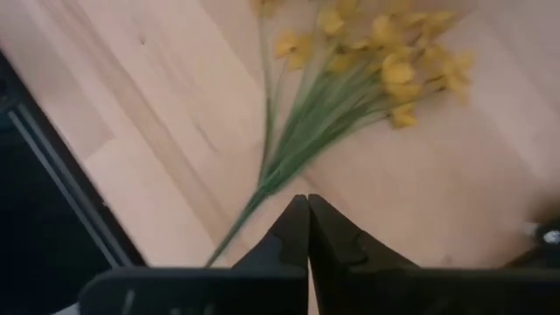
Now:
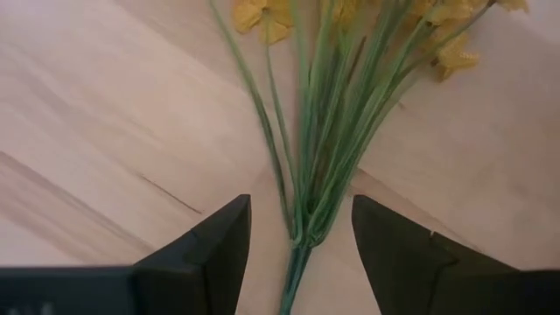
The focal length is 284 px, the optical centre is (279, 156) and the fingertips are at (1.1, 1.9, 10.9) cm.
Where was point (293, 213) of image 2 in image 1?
[264, 172]
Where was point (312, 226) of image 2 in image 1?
[269, 181]
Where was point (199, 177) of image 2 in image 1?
[225, 134]
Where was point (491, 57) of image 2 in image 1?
[437, 124]
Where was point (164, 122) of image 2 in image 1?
[216, 98]
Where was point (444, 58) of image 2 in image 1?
[395, 114]
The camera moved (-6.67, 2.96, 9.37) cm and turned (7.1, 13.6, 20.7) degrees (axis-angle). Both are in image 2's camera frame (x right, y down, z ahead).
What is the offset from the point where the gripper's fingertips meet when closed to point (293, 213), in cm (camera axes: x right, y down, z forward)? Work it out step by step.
Match in image 1: (264, 172)
Lens distortion: small
With the camera's turn undone = (264, 172) rotated by (-7.1, -13.6, -20.7) degrees = (209, 226)
Parallax in x = 209 - 293 = -84 px
Pixels from centre = 209 - 279 = -70 px
Depth = (focal length × move right - pixels from centre × move ahead) / parallax = (284 × (-6.67) - (-70) × 9.37) / (-84) = (-1894.28 - (-655.9)) / (-84) = -1238.38 / (-84) = 14.7 cm
Right of the camera = (x - centre x) × depth / focal length = (293 - 279) × 14.7 / 284 = 0.7 cm
Down from the camera = (y - centre y) × depth / focal length = (213 - 156) × 14.7 / 284 = 3.0 cm
From the fingertips = (right, down, depth) - fingertips = (0.7, 3.0, 14.7) - (1.1, 1.9, 10.9) = (-0.4, 1.1, 3.8) cm
Would closing now pinch that exact spot? no
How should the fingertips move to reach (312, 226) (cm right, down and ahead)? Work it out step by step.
Match in image 1: (269, 181)
Lens distortion: small
With the camera's turn undone = (269, 181) rotated by (-7.1, -13.6, -20.7) degrees = (217, 232)
Parallax in x = 217 - 312 = -95 px
Pixels from centre = 217 - 279 = -62 px
Depth = (focal length × move right - pixels from centre × move ahead) / parallax = (284 × (-6.67) - (-62) × 9.37) / (-95) = (-1894.28 - (-580.94)) / (-95) = -1313.34 / (-95) = 13.8 cm
Right of the camera = (x - centre x) × depth / focal length = (312 - 279) × 13.8 / 284 = 1.6 cm
Down from the camera = (y - centre y) × depth / focal length = (226 - 156) × 13.8 / 284 = 3.4 cm
From the fingertips = (right, down, depth) - fingertips = (1.6, 3.4, 13.8) - (1.1, 1.9, 10.9) = (0.5, 1.5, 2.9) cm
Would closing now pinch that exact spot? no
